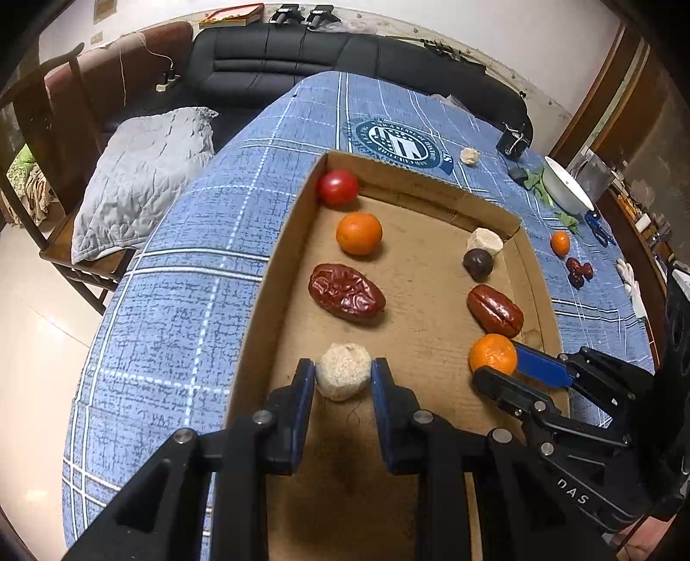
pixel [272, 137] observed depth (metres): 0.235
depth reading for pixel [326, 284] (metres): 0.141
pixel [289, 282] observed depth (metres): 0.156
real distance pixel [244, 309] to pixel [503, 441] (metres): 0.138
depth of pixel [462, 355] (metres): 0.161
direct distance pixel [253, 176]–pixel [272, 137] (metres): 0.076
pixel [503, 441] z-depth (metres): 0.060
